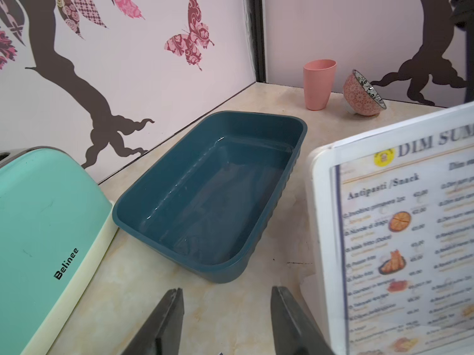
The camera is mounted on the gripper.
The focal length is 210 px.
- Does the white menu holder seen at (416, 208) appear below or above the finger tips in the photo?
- above
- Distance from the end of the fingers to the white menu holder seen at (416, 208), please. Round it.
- approx. 14 centimetres
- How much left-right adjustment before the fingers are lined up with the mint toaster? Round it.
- 25 centimetres to the left
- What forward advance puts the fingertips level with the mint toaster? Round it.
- approx. 14 centimetres
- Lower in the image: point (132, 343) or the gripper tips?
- point (132, 343)
